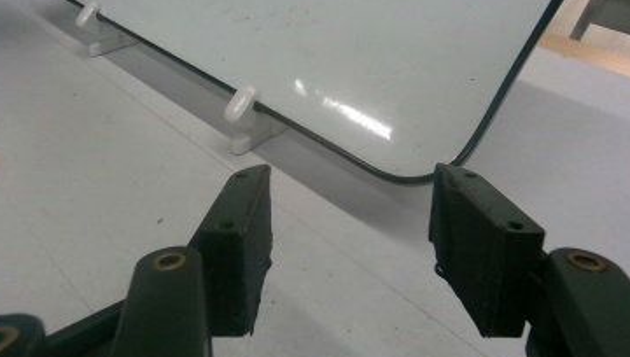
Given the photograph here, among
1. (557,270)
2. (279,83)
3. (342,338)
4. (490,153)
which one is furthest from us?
(490,153)

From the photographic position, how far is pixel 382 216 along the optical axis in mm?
198

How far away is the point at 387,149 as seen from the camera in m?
0.178

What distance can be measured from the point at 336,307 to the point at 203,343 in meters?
0.118

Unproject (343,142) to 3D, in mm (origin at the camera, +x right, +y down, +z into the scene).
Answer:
(14, -18, 187)

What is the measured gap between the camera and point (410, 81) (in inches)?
7.05

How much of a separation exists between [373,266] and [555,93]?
224mm

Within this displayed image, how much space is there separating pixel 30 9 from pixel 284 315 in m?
0.383

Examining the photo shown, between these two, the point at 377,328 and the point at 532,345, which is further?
the point at 377,328

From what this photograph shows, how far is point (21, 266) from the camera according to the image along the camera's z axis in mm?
169

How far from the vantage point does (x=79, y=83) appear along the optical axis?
271 millimetres

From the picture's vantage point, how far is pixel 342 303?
164 mm

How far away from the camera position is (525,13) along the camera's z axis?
164mm

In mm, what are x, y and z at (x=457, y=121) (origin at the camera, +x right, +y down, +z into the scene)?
(63, -25, 168)

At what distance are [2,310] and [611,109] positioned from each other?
0.386 metres

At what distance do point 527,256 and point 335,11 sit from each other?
6.66 inches

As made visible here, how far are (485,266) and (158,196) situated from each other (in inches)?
6.70

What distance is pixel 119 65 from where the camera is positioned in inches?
11.38

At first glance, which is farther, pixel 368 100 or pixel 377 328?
pixel 368 100

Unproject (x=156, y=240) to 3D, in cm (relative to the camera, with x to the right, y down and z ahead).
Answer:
(-7.5, 3.0, 18.2)

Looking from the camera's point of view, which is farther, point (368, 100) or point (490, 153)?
point (490, 153)

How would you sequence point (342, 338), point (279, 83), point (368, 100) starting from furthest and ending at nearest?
point (279, 83), point (368, 100), point (342, 338)

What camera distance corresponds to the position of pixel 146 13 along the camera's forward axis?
0.852 feet
